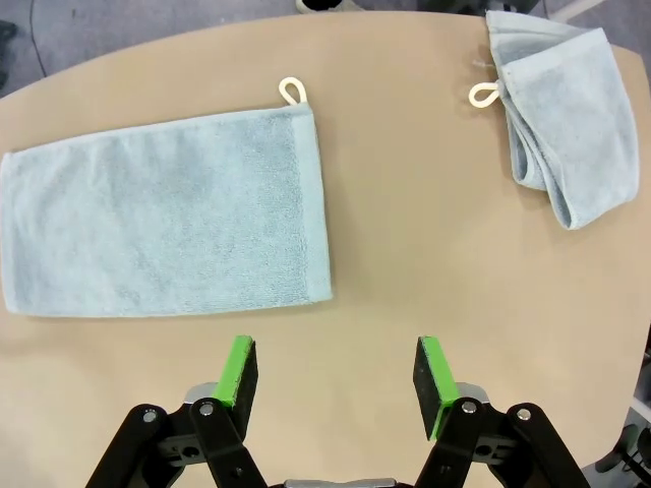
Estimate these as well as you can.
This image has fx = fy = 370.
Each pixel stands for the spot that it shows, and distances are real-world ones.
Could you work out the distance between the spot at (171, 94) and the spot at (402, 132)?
0.21 m
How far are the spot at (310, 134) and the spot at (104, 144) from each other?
0.19 m
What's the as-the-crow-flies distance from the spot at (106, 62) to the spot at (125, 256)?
0.19 m
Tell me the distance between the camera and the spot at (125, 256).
0.31 m
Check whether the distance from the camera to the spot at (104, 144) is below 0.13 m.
No
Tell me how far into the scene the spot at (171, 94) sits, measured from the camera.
0.29 m
